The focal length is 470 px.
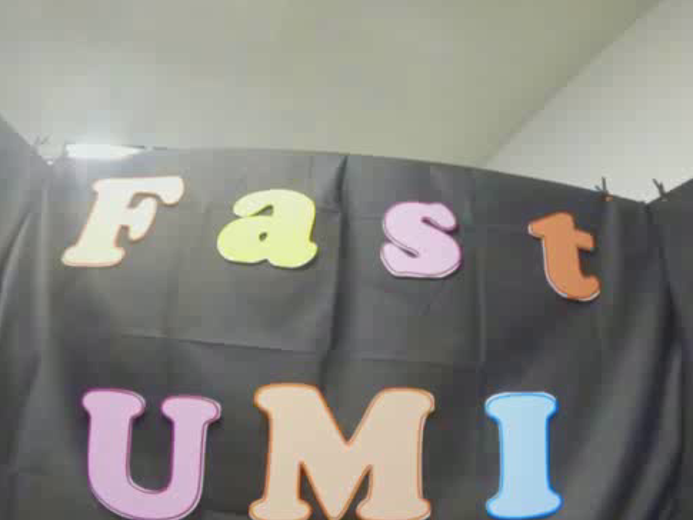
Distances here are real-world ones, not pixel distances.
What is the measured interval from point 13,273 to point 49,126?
6.121 feet

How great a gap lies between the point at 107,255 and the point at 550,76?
214.5cm

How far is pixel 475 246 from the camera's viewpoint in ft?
3.667

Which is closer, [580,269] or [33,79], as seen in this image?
[580,269]

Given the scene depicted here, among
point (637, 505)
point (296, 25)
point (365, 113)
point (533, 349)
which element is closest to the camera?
point (637, 505)

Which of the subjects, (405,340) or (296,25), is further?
(296,25)

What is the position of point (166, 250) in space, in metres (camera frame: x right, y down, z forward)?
(-0.417, -0.040, 1.048)

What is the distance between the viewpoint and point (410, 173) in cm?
126.2

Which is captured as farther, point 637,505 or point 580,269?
point 580,269

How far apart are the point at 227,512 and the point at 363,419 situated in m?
0.333

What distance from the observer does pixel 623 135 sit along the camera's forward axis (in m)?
1.460

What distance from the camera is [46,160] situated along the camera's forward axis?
1218mm

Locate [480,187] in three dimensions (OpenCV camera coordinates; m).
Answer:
(0.363, -0.240, 1.245)

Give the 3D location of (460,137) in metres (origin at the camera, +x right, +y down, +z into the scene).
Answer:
(0.628, -0.811, 2.507)

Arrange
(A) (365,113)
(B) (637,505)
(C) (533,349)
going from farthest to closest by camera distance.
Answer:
(A) (365,113), (C) (533,349), (B) (637,505)

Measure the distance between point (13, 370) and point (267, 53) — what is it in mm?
1924

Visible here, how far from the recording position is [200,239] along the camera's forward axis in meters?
1.074

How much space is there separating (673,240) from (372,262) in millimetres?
822

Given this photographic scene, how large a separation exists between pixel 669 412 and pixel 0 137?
1.916 metres

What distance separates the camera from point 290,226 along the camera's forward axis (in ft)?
3.646

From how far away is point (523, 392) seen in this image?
0.895 meters

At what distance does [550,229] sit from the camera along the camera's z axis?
1.156 m

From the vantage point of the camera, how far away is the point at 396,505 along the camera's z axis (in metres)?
0.748
